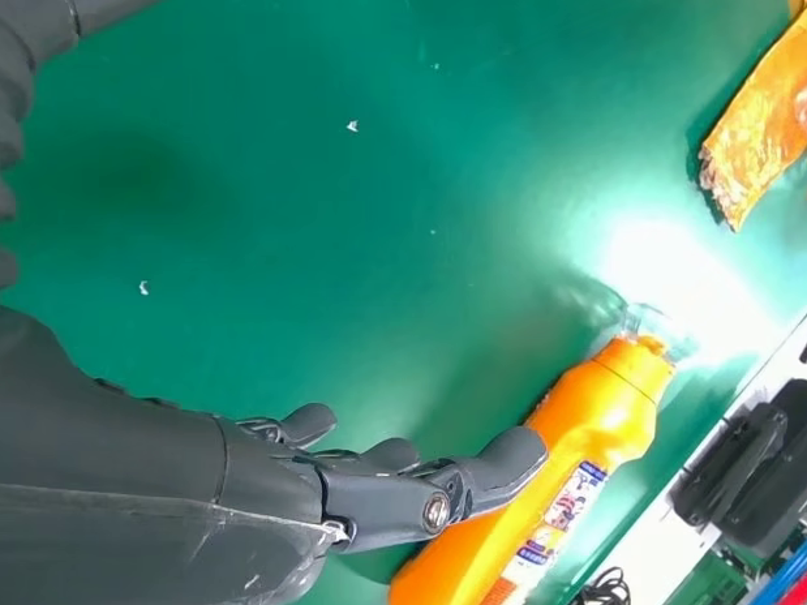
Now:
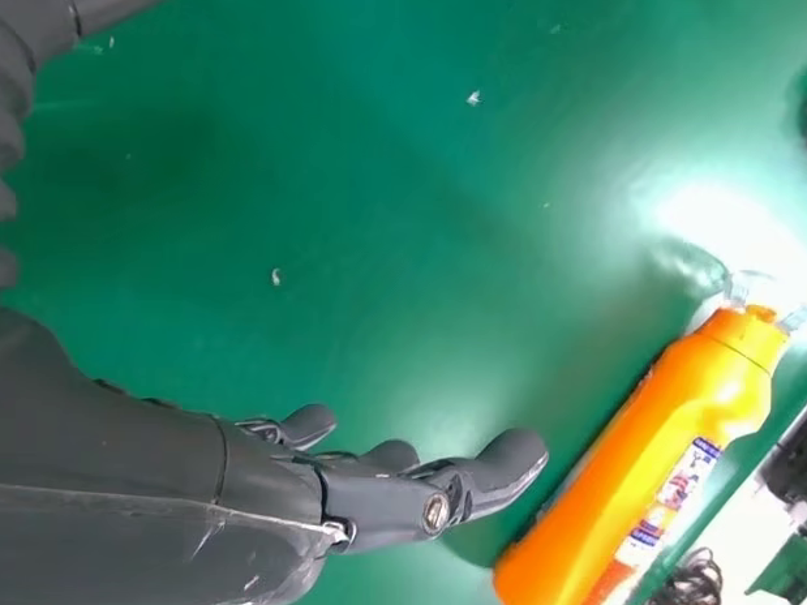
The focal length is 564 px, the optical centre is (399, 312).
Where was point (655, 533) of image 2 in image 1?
[542, 553]
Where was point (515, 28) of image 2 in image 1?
[396, 62]
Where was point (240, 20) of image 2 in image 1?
[101, 36]
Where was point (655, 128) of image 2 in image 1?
[544, 164]
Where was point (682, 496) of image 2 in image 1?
[569, 516]
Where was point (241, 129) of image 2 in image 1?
[104, 142]
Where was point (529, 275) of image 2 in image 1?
[418, 298]
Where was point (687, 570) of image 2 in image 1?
[598, 589]
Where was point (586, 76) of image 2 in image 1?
[471, 112]
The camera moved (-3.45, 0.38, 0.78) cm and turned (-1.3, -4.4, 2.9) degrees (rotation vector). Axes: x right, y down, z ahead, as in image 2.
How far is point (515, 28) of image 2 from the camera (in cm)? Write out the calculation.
Same point in image 1: (396, 62)
Lens distortion: small
Corrected for the turn = (396, 62) rotated by (1.3, 4.4, -2.9) degrees = (426, 45)
Disparity in x = 426 - 515 = -89 px
Pixels from centre = 426 - 399 = 27 px
Depth = (focal length * move right - pixels from centre * move ahead) / disparity = (564 * (-3.45) - 27 * 0.78) / (-89) = (-1945.8 - 21.06) / (-89) = -1966.86 / (-89) = 22.1 cm
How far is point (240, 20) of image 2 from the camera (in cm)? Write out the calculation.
Same point in image 1: (101, 36)
Lens distortion: small
Corrected for the turn = (101, 36) rotated by (1.3, 4.4, -2.9) degrees = (138, 45)
Disparity in x = 138 - 240 = -102 px
Pixels from centre = 138 - 399 = -261 px
Depth = (focal length * move right - pixels from centre * move ahead) / disparity = (564 * (-3.45) - (-261) * 0.78) / (-102) = (-1945.8 - (-203.58)) / (-102) = -1742.22 / (-102) = 17.1 cm
